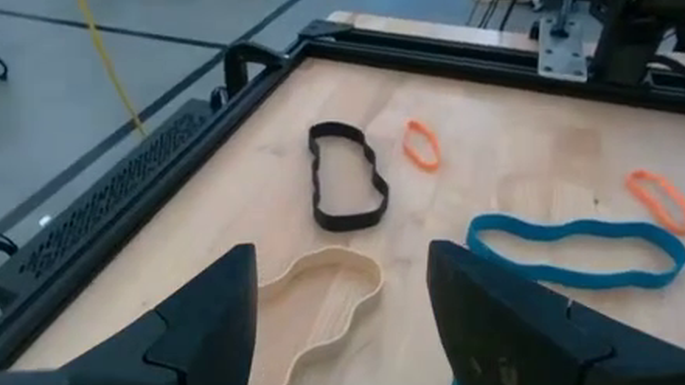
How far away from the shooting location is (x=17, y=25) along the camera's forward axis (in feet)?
9.434

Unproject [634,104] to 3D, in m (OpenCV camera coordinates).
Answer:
(0.303, -0.093, 0.551)

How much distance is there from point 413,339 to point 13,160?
1992 mm

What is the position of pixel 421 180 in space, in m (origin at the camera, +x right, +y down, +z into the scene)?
(0.066, -0.011, 0.440)

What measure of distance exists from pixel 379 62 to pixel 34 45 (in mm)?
2782

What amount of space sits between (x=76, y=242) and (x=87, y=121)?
196.4 cm

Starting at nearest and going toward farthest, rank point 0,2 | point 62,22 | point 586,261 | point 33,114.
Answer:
point 586,261 < point 33,114 < point 62,22 < point 0,2

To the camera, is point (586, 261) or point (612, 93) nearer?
point (586, 261)

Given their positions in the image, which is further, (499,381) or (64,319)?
(64,319)

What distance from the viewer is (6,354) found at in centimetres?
27.9

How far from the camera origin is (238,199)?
0.411m

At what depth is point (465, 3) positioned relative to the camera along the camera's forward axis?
3279mm

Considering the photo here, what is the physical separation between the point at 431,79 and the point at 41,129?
196.3cm

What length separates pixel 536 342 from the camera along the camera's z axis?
7.1 centimetres

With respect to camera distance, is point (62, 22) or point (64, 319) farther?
point (62, 22)

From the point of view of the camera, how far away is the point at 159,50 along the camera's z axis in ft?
8.622

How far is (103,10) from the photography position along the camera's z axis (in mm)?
3079

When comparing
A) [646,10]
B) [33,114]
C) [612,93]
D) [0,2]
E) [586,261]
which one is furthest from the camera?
[0,2]

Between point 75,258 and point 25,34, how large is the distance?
3.139 meters

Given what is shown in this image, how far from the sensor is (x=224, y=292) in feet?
0.259

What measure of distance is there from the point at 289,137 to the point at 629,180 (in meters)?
0.299

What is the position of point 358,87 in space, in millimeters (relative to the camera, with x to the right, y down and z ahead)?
(16, -120, 572)

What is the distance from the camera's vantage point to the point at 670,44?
0.596 m
